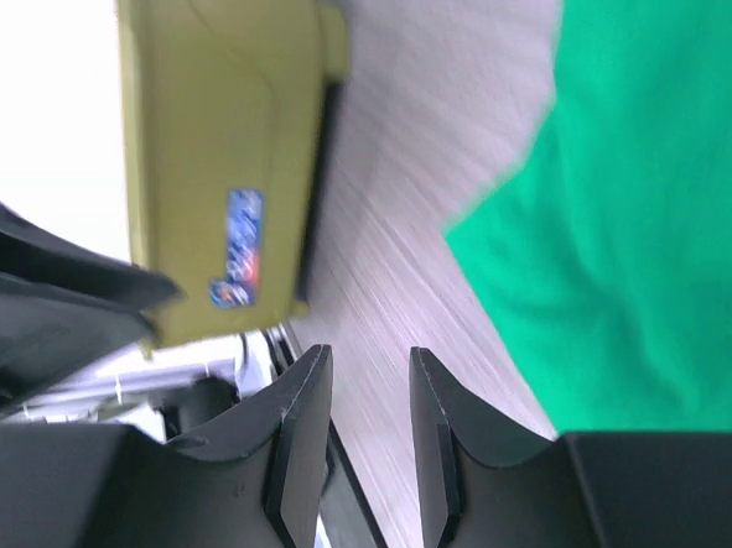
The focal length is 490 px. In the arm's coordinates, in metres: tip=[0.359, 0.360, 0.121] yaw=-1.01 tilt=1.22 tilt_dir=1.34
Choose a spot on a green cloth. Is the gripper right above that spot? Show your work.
Green cloth: pixel (616, 262)
Where the gripper would land: (558, 330)
Gap right in the picture ~ 0.019 m
Gap up in the picture ~ 0.027 m
Picture right, in the arm's axes = (cos(yaw), sin(yaw)) = (cos(-1.01), sin(-1.01)) = (0.532, -0.847)
Picture up, in the arm's axes = (-sin(yaw), cos(yaw)) = (0.847, 0.532)
Move = gap right * picture right + gap up * picture up = 0.019 * (0.532, -0.847) + 0.027 * (0.847, 0.532) = (0.033, -0.002) m
Target = tip + move = (0.359, 0.360) + (0.033, -0.002) = (0.392, 0.358) m
Distance to move = sqrt(0.033**2 + (-0.002)**2) = 0.033 m
Lined up (within 0.02 m)? 0.033 >= 0.02, so no
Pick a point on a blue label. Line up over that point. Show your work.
Blue label: pixel (233, 291)
Where the gripper would land: (558, 330)
Gap right in the picture ~ -0.336 m
Gap up in the picture ~ -0.022 m, ignoring height (the point only appears above the landing spot because of the viewpoint)
Picture right, in the arm's axes = (cos(yaw), sin(yaw)) = (cos(-1.01), sin(-1.01)) = (0.532, -0.847)
Picture up, in the arm's axes = (-sin(yaw), cos(yaw)) = (0.847, 0.532)
Move = gap right * picture right + gap up * picture up = -0.336 * (0.532, -0.847) + (-0.022) * (0.847, 0.532) = (-0.197, 0.273) m
Target = tip + move = (0.359, 0.360) + (-0.197, 0.273) = (0.162, 0.633) m
Distance to move = sqrt((-0.197)**2 + 0.273**2) = 0.337 m
Lined up already (within 0.02 m)? 0.337 >= 0.02, so no
